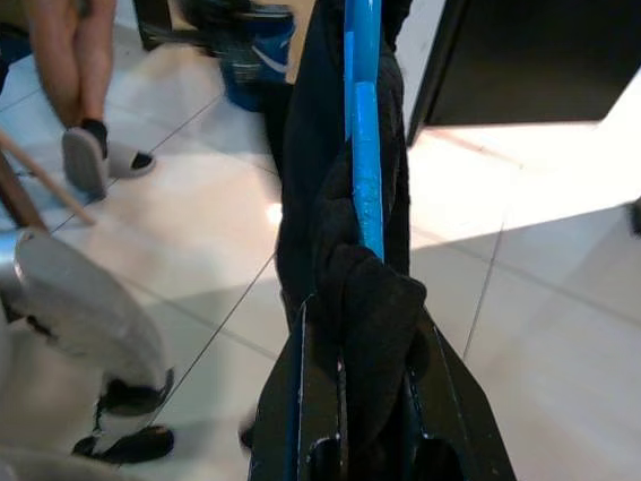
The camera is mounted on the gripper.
Report the depth value at the spot at 65,95. (in inches) Roughly is fine. Don't use digits.
=> Forty-five inches.
which one closer to camera, the spot at 426,392 or the spot at 488,282?
=> The spot at 426,392.
How far away from the viewer does the spot at 111,182 sit? (in inches) Roughly is fine. Don't use digits.
=> Forty-eight inches.
Estimate depth: the spot at 449,349. (in inches) Roughly is fine. Don't use digits.
=> Three inches.
Depth reading at the spot at 351,317? (in inches) Roughly is fine. Don't use digits.
=> Three inches.
If you measured straight from the spot at 426,392 to the spot at 65,95 with a ruler, what would you get? (in inches) Roughly is fine. Don't use digits.
=> Fifty-two inches.
